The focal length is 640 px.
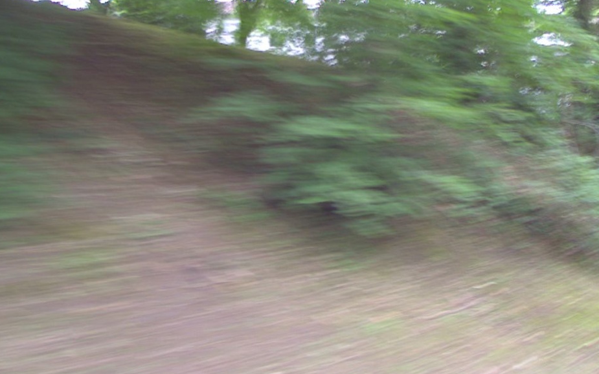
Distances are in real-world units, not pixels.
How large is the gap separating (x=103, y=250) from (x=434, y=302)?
3.33 m

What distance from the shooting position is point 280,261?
5.84 meters

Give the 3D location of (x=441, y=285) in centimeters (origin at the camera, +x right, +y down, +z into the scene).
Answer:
(153, 102, 699)

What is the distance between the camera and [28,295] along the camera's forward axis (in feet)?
13.4

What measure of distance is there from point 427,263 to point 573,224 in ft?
13.3

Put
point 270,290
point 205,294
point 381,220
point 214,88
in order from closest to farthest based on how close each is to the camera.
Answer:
point 205,294 → point 270,290 → point 381,220 → point 214,88

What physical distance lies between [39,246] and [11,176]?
0.82 m

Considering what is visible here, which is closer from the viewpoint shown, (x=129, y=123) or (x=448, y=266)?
(x=129, y=123)

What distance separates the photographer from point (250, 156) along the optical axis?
24.4 ft

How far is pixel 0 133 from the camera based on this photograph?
4.73 meters

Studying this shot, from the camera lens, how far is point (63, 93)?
6.79 metres

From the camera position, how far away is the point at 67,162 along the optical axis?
5538mm

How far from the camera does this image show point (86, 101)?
22.8 ft

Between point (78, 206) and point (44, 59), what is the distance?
2.34 m

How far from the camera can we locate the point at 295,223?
6.47 metres

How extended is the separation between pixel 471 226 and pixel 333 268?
10.4ft

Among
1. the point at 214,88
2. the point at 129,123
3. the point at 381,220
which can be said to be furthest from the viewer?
the point at 214,88

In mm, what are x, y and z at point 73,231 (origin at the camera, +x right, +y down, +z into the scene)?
(-1716, 326, 4775)

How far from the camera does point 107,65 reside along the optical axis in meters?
7.90

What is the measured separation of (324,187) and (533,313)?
2.97m

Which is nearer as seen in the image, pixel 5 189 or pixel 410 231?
pixel 5 189

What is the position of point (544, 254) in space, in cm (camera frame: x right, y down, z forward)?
(338, 91, 908)

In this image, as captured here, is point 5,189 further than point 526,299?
No
